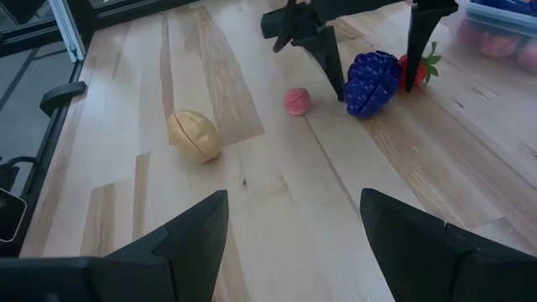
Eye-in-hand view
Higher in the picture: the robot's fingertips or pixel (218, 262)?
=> The robot's fingertips are higher in the picture.
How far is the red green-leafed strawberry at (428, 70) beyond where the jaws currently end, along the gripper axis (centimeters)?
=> 18.4 cm ahead.
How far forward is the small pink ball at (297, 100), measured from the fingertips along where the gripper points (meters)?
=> Close to 0.177 m.
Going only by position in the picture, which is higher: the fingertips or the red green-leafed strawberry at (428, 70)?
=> The red green-leafed strawberry at (428, 70) is higher in the picture.
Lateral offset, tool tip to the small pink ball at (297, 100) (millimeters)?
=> 17 mm right to line up with the small pink ball at (297, 100).
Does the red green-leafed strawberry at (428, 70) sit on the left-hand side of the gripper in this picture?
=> No.
